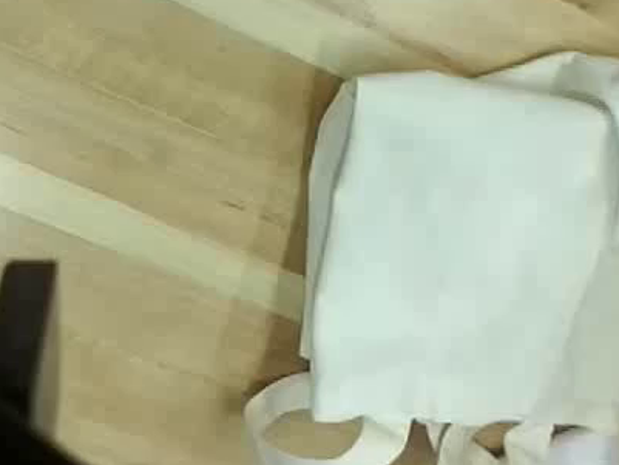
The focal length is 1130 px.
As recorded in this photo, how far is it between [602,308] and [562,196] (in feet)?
0.27

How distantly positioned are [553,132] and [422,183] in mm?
64

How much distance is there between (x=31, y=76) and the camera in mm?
510

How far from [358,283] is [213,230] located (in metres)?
0.08

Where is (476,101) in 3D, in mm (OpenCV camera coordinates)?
(75, -60, 528)

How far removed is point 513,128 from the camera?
1.761 feet

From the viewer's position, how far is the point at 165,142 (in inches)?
21.25

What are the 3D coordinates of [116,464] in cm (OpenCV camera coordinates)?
(-10.8, 12.9, 62.9)

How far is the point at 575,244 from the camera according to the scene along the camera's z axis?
59.0 centimetres

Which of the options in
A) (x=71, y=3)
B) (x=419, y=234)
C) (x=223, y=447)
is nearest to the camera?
(x=71, y=3)

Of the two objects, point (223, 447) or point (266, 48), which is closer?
point (266, 48)

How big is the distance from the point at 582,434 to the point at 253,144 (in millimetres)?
270

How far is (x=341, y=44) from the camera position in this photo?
1.746ft

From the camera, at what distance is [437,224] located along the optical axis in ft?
1.84

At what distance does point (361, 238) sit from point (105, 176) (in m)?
0.13

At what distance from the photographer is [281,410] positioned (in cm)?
61.9

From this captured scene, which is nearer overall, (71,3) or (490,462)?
(71,3)

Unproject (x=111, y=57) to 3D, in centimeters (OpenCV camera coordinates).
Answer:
(-9.1, -8.1, 51.3)

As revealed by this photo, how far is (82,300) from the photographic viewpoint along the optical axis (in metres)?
0.57

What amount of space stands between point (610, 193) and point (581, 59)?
6.9 centimetres

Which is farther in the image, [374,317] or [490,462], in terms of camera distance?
[490,462]

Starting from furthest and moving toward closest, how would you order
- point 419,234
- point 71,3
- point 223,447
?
point 223,447 > point 419,234 > point 71,3

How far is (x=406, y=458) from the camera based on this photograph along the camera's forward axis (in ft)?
2.18
